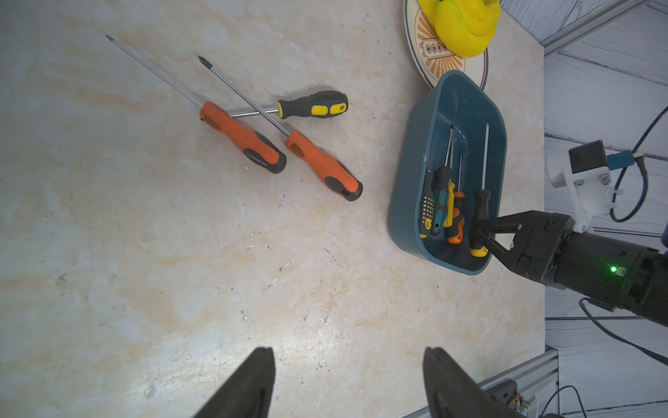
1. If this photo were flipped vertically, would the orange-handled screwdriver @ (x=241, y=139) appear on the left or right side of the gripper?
left
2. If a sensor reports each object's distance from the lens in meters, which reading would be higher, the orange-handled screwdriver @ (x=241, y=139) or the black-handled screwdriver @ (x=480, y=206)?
the black-handled screwdriver
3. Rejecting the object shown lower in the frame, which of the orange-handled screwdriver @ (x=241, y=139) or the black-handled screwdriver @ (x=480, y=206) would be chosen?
the orange-handled screwdriver
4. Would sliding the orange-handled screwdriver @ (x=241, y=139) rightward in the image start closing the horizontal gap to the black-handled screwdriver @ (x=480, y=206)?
yes
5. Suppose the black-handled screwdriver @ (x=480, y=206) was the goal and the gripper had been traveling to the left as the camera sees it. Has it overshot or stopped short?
overshot
